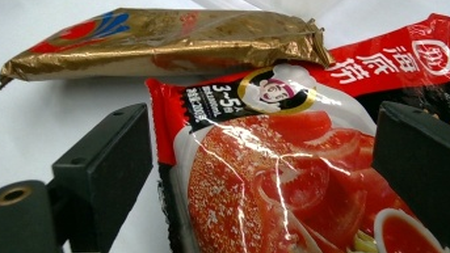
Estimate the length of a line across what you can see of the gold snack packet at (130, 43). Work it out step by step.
Real size ≈ 17.1 cm
Opposite edges: (26, 50), (322, 31)
Size in the image = √((322 - 26)² + (50 - 31)²) = 297 px
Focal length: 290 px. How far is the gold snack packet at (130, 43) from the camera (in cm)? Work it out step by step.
Distance from the camera = focal length × real size / size in the image = 290 × 17.1 / 297 = 16.7 cm
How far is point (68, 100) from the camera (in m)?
0.193
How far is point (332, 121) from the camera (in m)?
0.127
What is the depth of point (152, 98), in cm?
14.3
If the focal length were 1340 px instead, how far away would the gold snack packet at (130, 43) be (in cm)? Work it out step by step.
Distance from the camera = focal length × real size / size in the image = 1340 × 17.1 / 297 = 77.2 cm
